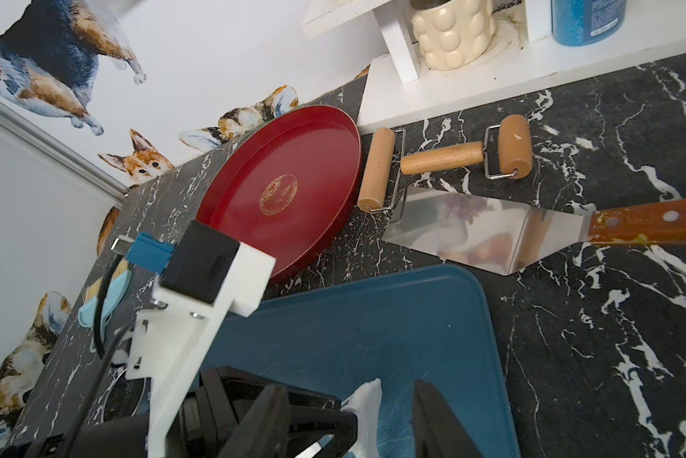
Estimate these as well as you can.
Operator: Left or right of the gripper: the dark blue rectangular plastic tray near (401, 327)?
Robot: For the dark blue rectangular plastic tray near (401, 327), it's right.
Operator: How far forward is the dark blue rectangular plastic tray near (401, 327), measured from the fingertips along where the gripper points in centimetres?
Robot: That'd be 16.4 centimeters.
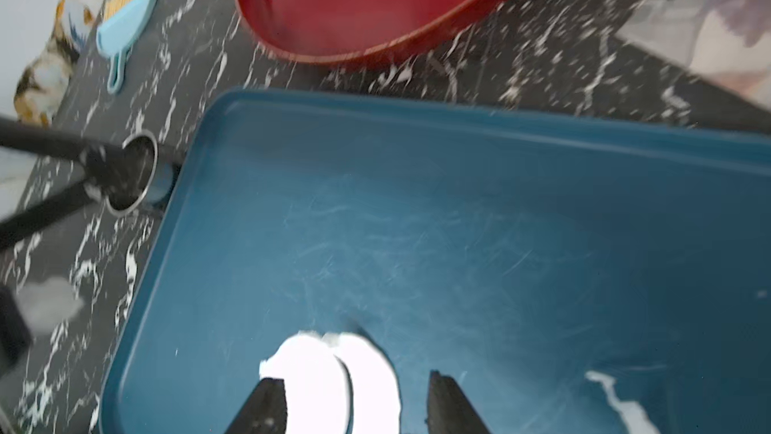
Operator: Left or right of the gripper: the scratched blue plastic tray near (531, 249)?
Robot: For the scratched blue plastic tray, it's right.
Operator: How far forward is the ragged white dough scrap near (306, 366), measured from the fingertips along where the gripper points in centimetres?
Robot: That'd be 8.5 centimeters.
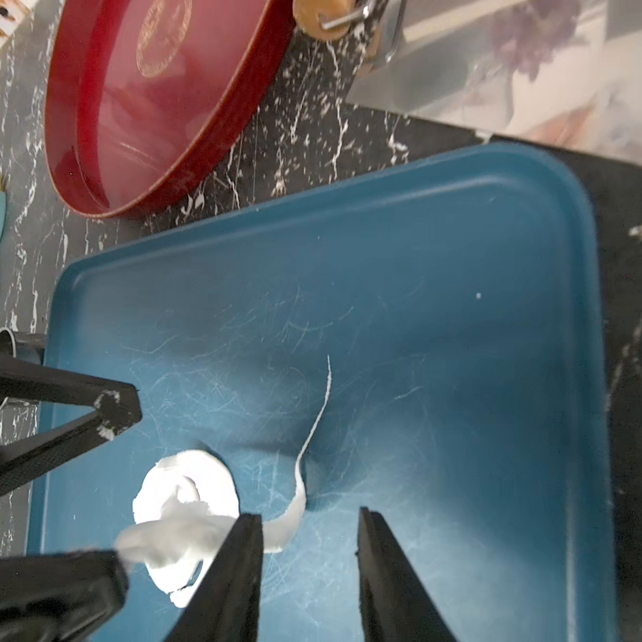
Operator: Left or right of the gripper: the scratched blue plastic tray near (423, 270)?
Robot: For the scratched blue plastic tray, it's right.
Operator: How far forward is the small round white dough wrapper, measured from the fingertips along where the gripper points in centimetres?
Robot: That'd be 8.3 centimeters.
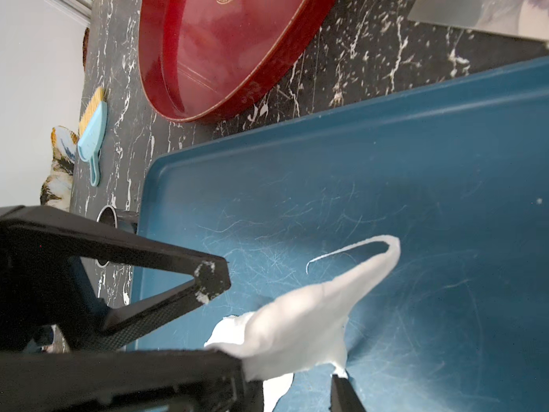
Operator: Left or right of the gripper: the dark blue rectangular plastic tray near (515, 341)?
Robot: For the dark blue rectangular plastic tray, it's right.
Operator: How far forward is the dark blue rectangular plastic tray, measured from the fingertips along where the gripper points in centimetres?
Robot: That'd be 1.8 centimeters.
